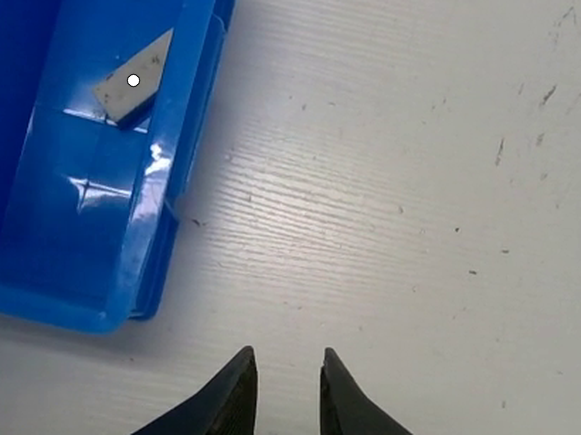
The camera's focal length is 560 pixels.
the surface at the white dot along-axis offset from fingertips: 17.6 cm
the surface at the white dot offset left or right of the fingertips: 8.3 cm left
